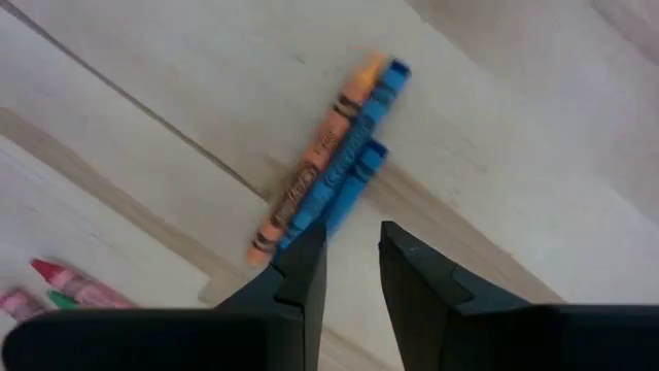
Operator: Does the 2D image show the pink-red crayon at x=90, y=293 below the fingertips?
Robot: Yes.
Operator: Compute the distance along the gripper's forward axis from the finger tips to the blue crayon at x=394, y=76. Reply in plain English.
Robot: Estimated 0.023 metres.
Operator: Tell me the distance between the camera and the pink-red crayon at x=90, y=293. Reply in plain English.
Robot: Approximately 0.145 metres.
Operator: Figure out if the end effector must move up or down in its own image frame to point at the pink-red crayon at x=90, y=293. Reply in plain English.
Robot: Down from the camera's view.
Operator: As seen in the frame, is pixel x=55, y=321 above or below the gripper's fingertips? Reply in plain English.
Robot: In the frame, pixel x=55, y=321 is below the gripper's fingertips.
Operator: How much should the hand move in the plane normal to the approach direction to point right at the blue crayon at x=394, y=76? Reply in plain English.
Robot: You'd move 0.012 metres to the right and 0.050 metres up.
